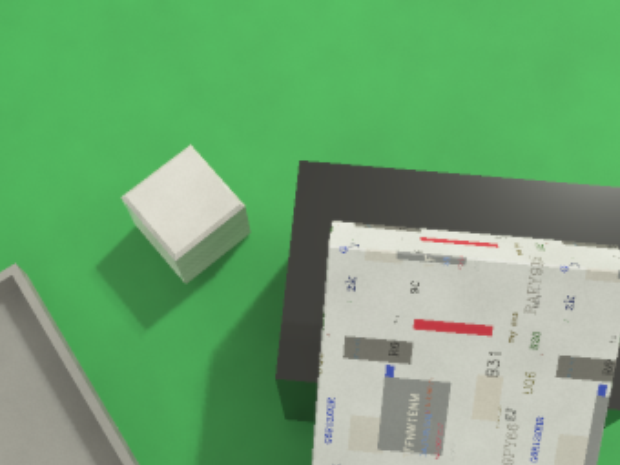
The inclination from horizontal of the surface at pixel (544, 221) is 0°.
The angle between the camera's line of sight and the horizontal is 71°.
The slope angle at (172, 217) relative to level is 0°.
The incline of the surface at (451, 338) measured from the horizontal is 39°.
